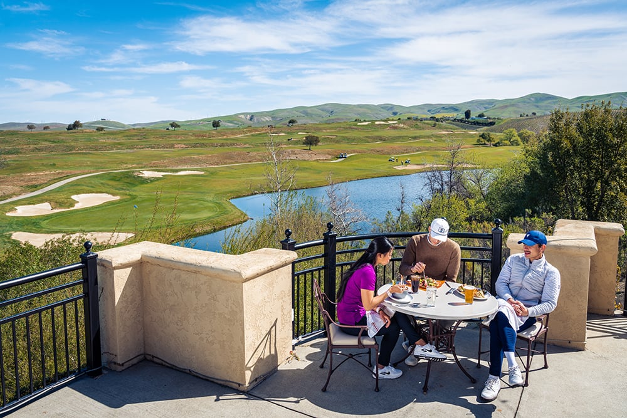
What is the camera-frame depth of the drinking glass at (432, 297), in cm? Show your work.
Edges: (432, 286), (430, 306)
Physical span parallel to the image plane ≈ 19.6 cm
Span in the image = √((432 - 430)² + (306 - 286)²) = 20 px
Focal length ≈ 470 px
Depth = focal length × physical span / span in the image = 470 × 19.6 / 20 = 460.6 cm
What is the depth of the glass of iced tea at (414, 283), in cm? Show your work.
Edges: (415, 274), (413, 292)
Physical span parallel to the image plane ≈ 19.5 cm
Span in the image = √((415 - 413)² + (292 - 274)²) = 18 px
Depth = focal length × physical span / span in the image = 470 × 19.5 / 18 = 509.2 cm
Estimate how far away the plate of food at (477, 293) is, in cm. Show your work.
Edges: (456, 289), (490, 294)
Physical span parallel to the image plane ≈ 36.3 cm
Span in the image = √((490 - 456)² + (294 - 289)²) = 34 px
Depth = focal length × physical span / span in the image = 470 × 36.3 / 34 = 501.8 cm
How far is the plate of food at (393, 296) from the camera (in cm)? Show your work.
Edges: (378, 290), (412, 297)
Physical span parallel to the image plane ≈ 34.9 cm
Span in the image = √((412 - 378)² + (297 - 290)²) = 35 px
Depth = focal length × physical span / span in the image = 470 × 34.9 / 35 = 468.7 cm
